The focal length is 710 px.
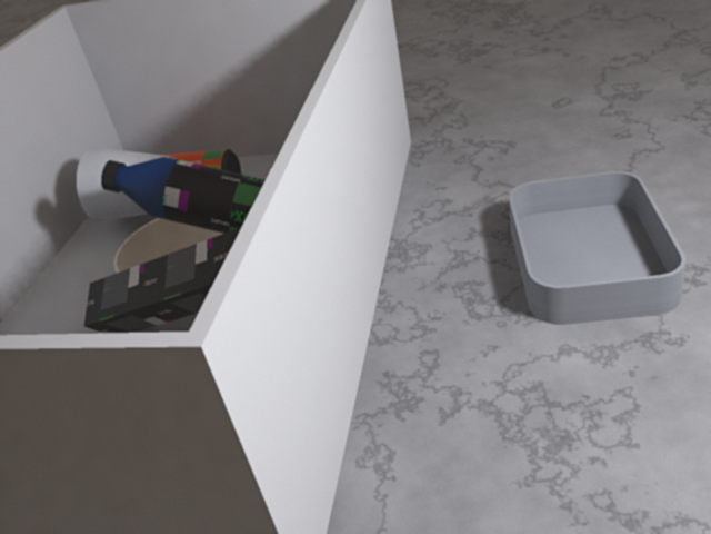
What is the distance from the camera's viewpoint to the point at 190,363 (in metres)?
0.310

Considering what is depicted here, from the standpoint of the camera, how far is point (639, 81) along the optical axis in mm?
920

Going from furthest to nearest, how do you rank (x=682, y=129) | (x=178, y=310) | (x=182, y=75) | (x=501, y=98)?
(x=501, y=98) > (x=182, y=75) > (x=682, y=129) > (x=178, y=310)

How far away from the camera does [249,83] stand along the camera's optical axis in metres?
0.874

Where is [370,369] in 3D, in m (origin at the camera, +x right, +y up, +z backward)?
(0.012, -0.085, -0.586)

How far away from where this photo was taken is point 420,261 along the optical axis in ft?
2.271

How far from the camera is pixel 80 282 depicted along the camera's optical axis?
2.508 feet

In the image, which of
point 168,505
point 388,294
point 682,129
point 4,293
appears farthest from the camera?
point 682,129

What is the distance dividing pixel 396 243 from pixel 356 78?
0.605 ft

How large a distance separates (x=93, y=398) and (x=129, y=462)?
4.8 centimetres

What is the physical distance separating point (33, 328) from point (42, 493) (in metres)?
0.350

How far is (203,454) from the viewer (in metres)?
0.351

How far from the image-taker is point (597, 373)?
0.541 metres

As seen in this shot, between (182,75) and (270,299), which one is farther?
(182,75)

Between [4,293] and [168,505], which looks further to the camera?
[4,293]

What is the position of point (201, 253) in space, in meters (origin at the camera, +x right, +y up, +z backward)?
(-0.126, 0.011, -0.581)

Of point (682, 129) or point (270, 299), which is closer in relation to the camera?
point (270, 299)

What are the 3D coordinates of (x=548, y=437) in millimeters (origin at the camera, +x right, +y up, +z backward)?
(136, -121, -501)

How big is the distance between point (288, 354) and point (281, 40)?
20.86 inches

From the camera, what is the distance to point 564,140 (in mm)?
832

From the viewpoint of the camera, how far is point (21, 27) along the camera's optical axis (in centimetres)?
173.5

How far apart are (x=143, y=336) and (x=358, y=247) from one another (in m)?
0.298

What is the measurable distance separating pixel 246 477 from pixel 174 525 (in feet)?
0.237
